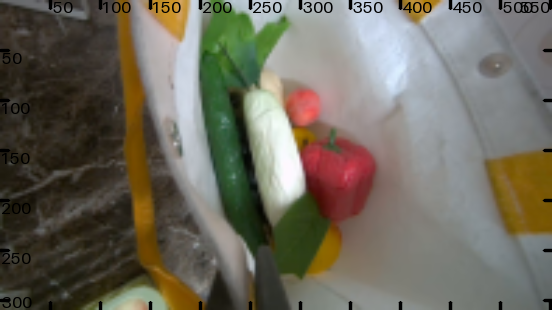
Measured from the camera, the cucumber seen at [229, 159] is 7.4 in away.
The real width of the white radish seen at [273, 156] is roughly 1.6 in.
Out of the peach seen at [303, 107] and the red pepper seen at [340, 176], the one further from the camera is the peach.
